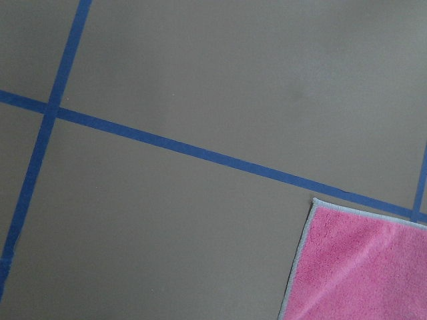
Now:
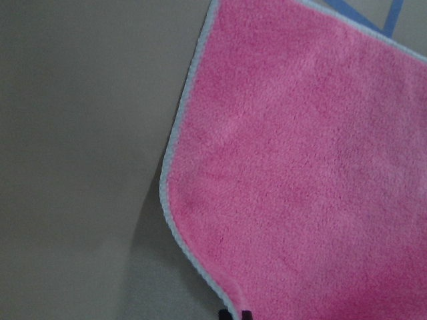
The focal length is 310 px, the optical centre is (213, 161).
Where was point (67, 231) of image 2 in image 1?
out of view
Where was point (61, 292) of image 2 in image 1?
out of view
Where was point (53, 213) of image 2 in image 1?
out of view
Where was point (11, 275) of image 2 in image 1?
out of view
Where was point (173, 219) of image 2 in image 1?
out of view
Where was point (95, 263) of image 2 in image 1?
out of view
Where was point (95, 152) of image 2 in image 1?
out of view
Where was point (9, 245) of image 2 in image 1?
out of view
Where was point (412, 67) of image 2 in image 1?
out of view
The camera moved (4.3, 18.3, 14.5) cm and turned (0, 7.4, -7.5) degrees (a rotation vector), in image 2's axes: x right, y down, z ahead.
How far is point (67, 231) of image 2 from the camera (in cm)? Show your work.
In image 1: out of view, so can't triangulate
Depth ~ 17.2 cm
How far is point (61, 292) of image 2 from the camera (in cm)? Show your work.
In image 1: out of view, so can't triangulate
Depth ~ 17.2 cm
